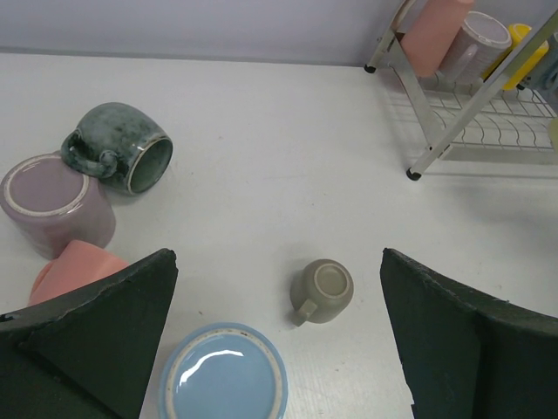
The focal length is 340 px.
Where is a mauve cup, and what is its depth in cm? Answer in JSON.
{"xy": [58, 205], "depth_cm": 31.2}
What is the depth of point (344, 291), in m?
0.364
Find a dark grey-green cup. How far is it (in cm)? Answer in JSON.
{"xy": [117, 146], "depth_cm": 35.4}
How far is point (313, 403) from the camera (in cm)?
35.0
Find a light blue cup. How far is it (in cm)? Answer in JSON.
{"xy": [225, 371], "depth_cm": 27.2}
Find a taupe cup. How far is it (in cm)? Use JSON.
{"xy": [323, 291], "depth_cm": 35.9}
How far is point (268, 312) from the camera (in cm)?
38.8
